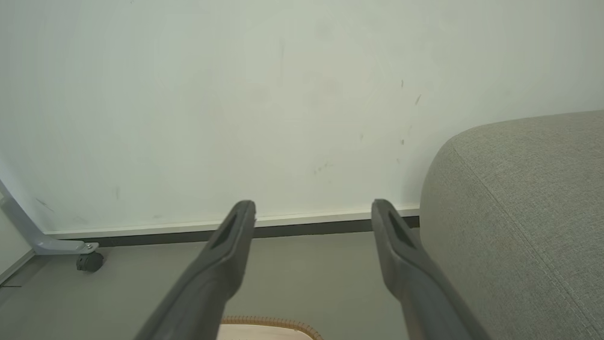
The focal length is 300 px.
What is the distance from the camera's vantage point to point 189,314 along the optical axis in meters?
0.065

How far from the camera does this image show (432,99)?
1.963ft

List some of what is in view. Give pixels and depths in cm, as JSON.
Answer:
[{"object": "basket", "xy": [275, 337], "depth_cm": 43.9}, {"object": "seat", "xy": [570, 214], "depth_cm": 25.7}]

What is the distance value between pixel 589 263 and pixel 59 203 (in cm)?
115.6

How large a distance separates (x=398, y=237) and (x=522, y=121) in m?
0.496

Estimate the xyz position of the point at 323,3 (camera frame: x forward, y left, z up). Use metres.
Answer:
(0.551, -0.041, 0.301)

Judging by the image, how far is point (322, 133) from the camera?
665 mm

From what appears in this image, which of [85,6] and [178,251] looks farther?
[178,251]

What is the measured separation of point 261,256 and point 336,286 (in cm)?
23.2

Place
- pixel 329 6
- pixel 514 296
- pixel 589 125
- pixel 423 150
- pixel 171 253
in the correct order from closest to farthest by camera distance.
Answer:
pixel 514 296, pixel 589 125, pixel 329 6, pixel 423 150, pixel 171 253

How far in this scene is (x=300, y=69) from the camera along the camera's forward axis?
60.9 centimetres

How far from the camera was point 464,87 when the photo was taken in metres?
0.578

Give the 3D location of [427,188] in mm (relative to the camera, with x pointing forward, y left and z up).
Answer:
(519, -233, -34)

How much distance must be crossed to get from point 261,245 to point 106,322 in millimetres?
404

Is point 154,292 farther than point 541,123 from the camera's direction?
Yes

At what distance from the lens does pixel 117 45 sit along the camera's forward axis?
0.636m

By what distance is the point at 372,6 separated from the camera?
1.777ft

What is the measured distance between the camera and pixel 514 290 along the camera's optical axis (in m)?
0.256
